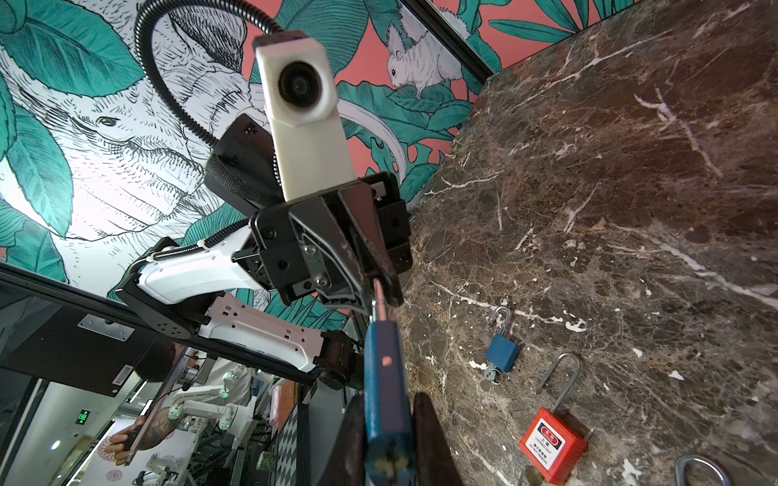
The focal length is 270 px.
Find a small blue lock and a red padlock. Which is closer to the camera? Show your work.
Small blue lock: at (503, 350), depth: about 34.4 cm
Red padlock: at (552, 446), depth: about 25.0 cm
Comparison: 25.0 < 34.4
Closer to the camera: red padlock
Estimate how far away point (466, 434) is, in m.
0.350
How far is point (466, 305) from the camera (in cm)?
45.1
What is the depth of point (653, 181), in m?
0.294
